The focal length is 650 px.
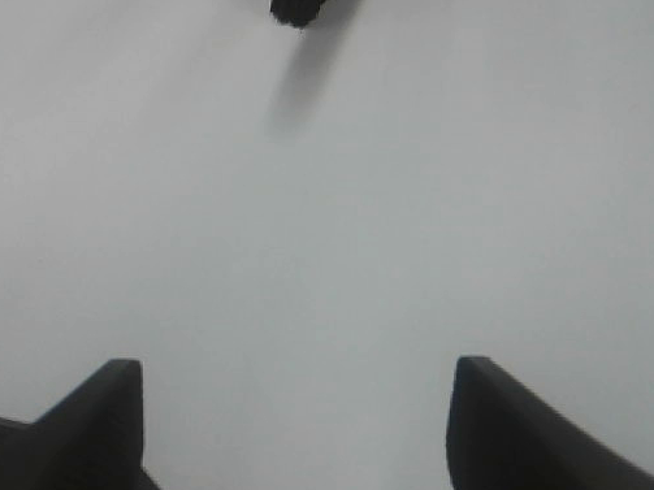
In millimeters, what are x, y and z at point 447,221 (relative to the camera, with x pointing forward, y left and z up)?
(413, -76, 15)

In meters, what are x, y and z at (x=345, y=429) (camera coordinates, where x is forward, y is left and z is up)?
(0.344, -0.009, -0.097)

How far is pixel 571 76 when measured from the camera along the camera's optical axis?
480 mm

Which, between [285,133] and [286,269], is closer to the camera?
[286,269]

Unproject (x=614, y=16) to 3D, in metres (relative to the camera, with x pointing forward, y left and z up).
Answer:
(0.513, -0.220, 0.176)

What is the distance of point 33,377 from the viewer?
1.172ft

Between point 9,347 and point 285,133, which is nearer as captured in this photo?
point 9,347

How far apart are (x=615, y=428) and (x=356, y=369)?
13.5cm

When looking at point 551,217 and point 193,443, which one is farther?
point 551,217

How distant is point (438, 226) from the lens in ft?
1.347

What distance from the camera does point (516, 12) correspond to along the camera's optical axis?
0.516 m

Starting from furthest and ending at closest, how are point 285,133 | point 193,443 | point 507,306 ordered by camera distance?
point 285,133 → point 507,306 → point 193,443

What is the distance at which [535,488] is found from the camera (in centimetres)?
8.8

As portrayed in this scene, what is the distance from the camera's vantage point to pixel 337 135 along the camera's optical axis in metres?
0.449

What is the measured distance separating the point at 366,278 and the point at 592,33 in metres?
0.276

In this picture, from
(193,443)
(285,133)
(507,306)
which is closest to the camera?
(193,443)

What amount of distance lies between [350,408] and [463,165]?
7.17 inches

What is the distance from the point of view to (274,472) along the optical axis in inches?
13.12

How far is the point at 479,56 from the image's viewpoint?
49.0 centimetres

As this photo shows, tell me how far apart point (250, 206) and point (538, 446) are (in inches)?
13.45

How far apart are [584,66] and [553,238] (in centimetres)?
15.5

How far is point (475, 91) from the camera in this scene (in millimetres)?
472

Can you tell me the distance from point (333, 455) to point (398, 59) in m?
0.294
